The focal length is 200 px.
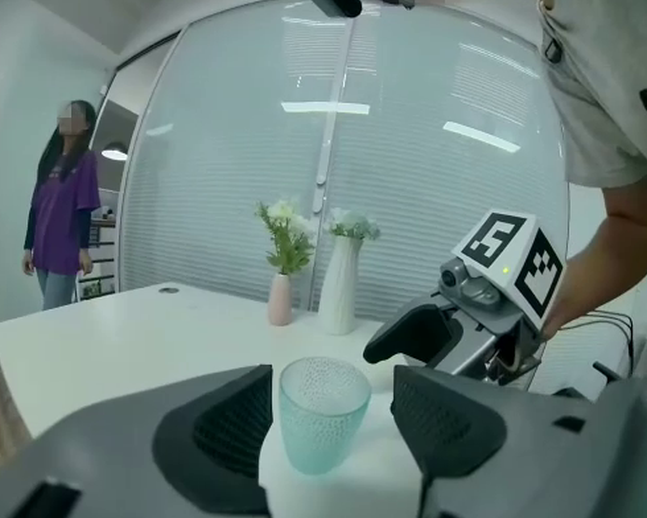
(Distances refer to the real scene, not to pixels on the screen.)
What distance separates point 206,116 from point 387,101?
30.08 inches

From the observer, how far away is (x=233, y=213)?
0.72 metres

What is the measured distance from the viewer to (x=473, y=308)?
144 millimetres

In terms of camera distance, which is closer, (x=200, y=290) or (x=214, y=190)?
(x=200, y=290)

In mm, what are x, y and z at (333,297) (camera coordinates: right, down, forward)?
(23, 93, 466)

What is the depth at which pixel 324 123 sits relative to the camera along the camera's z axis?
2.181ft

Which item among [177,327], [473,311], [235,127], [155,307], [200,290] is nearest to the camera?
[473,311]

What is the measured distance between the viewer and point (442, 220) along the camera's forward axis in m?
0.62

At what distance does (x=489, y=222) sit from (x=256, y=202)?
702mm

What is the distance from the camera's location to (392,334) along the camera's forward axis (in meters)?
0.21

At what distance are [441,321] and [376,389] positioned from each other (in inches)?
6.55

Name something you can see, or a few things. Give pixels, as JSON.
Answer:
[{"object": "cup", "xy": [322, 414]}]

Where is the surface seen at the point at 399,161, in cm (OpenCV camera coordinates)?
(26.0, -34.3, 63.6)

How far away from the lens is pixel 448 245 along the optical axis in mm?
618

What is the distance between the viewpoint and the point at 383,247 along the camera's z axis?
651 mm

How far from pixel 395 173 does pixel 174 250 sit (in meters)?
0.94

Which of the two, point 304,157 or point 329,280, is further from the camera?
point 304,157

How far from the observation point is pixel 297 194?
686mm
